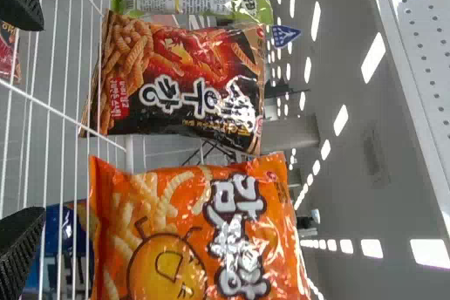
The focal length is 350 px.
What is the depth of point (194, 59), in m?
0.41
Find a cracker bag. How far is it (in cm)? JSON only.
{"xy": [193, 239], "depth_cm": 33.3}
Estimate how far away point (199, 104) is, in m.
0.40
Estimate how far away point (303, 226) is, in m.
3.99
